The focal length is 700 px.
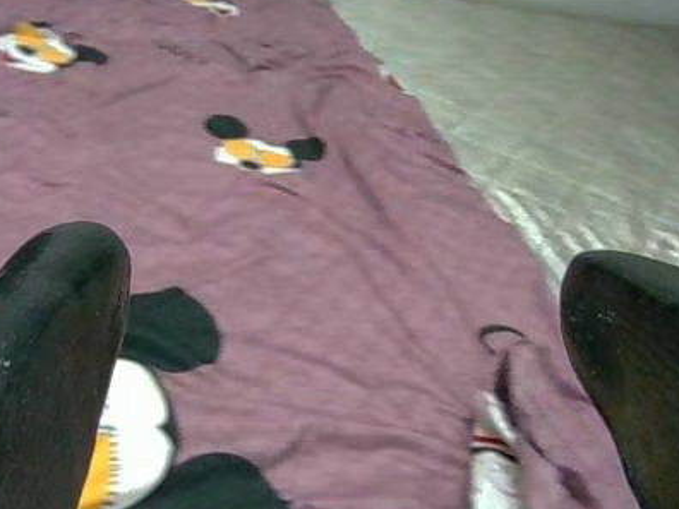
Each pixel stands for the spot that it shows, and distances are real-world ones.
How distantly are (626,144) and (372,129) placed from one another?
464 millimetres

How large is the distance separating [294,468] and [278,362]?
0.316 feet

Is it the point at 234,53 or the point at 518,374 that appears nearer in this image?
the point at 518,374

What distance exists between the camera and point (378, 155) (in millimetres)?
825

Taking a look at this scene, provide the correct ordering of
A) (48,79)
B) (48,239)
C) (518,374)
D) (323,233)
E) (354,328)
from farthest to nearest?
1. (48,79)
2. (323,233)
3. (354,328)
4. (518,374)
5. (48,239)

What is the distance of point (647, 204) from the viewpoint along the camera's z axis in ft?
3.089

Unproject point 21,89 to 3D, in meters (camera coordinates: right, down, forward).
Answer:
(-0.360, -0.186, 0.770)

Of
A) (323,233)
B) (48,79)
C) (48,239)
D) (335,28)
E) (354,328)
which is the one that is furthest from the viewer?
(335,28)

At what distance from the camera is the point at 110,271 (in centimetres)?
9.2

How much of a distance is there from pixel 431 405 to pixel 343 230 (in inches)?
8.56

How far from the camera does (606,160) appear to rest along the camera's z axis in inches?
40.49

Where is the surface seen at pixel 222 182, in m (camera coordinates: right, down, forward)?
(-0.120, -0.074, 0.711)

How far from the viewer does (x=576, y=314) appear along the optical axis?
101 mm

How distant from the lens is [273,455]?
0.451m

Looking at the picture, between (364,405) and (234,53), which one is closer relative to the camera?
(364,405)

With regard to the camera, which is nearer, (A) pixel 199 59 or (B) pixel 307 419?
(B) pixel 307 419

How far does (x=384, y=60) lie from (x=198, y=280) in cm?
68.9

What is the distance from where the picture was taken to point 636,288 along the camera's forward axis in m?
0.085

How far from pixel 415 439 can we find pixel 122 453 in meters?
0.192

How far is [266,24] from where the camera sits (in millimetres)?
1084

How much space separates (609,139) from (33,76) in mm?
832

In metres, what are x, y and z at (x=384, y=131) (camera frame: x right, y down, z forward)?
(0.057, -0.156, 0.878)

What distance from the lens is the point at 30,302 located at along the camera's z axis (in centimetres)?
7.3
